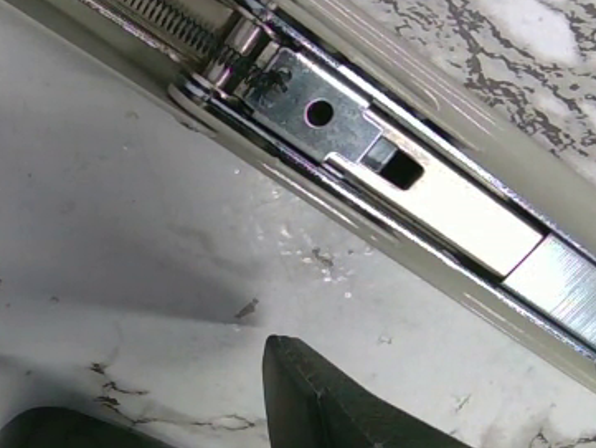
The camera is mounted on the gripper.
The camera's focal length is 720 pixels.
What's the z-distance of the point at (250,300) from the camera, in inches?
about 6.2 in
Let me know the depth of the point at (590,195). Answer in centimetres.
about 16.5 cm
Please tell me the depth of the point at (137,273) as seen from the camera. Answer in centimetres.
about 14.6 cm
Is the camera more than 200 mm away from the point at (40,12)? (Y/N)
N
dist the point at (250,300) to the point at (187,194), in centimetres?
about 3.0 cm
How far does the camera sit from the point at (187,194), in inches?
about 5.5 in
